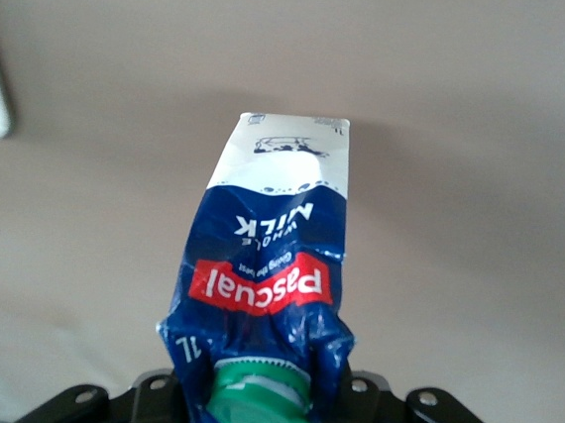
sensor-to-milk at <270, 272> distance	5.4 inches
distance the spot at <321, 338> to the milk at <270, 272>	1.3 inches
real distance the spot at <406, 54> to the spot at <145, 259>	15.4 inches
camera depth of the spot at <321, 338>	4.4 inches
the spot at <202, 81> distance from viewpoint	14.9 inches
